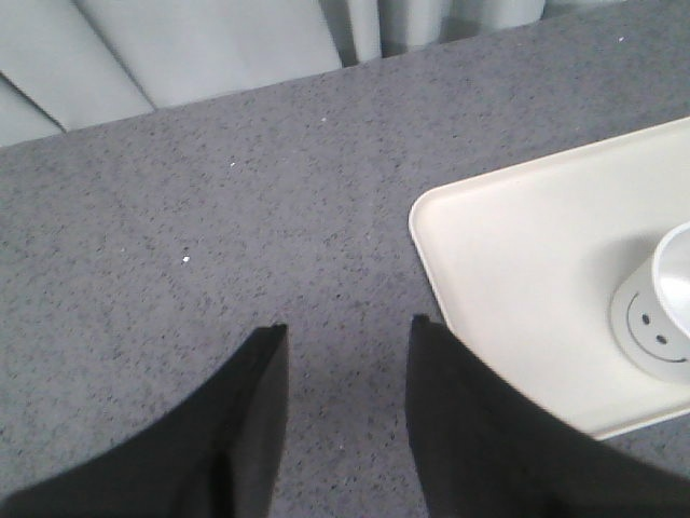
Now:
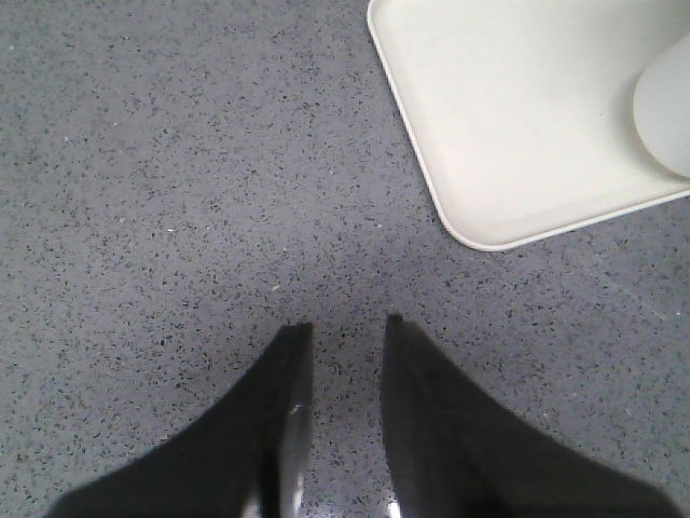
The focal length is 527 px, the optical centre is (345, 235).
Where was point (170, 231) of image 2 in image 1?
hidden
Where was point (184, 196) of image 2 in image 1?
hidden
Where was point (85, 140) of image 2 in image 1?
[161, 339]
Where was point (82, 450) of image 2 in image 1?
out of view
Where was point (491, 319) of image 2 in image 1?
out of view
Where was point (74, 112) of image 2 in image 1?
[152, 312]
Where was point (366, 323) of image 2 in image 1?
out of view
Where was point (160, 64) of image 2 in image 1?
[227, 265]
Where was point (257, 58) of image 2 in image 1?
[312, 259]
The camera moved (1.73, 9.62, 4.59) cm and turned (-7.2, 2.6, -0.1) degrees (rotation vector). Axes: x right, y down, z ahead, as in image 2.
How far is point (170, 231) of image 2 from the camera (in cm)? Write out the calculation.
Same point in image 1: hidden, so can't triangulate
Depth ≈ 35.3 cm
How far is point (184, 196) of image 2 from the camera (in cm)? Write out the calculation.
Same point in image 1: hidden, so can't triangulate
Depth ≈ 36.1 cm
